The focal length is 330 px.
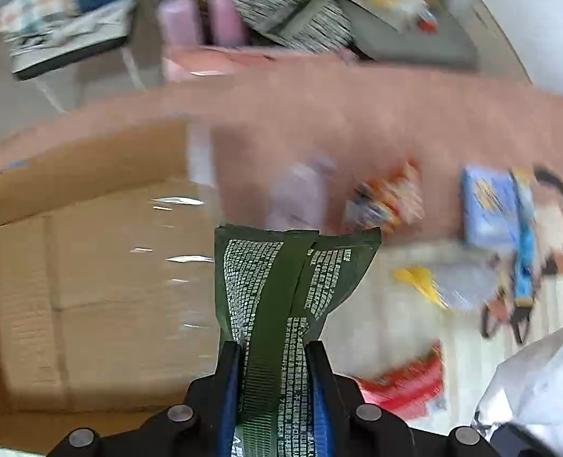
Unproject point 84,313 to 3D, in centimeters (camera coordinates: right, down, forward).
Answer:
(-21.2, 8.7, 29.8)

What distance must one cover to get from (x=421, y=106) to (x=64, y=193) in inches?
17.42

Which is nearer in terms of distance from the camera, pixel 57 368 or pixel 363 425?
pixel 363 425

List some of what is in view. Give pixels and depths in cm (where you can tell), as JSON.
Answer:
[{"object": "open cardboard box", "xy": [65, 286], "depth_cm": 30.2}, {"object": "green packet", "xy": [287, 286]}]

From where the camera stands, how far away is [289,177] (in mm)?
324

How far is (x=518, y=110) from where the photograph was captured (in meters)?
0.410

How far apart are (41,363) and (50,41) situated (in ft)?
3.051

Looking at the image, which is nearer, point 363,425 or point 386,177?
point 363,425

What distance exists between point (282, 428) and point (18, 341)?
14.69 inches

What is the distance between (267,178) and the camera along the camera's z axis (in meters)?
0.349

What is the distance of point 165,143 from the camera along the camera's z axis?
0.871 feet

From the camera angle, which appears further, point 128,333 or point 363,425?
point 128,333

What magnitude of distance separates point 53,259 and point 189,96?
251mm

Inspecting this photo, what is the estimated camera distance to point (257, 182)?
347mm

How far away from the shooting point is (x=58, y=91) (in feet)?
3.901

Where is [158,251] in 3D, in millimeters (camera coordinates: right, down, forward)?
(-126, 22, 318)

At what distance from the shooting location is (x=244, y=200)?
0.342 metres

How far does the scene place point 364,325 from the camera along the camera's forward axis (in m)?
0.323
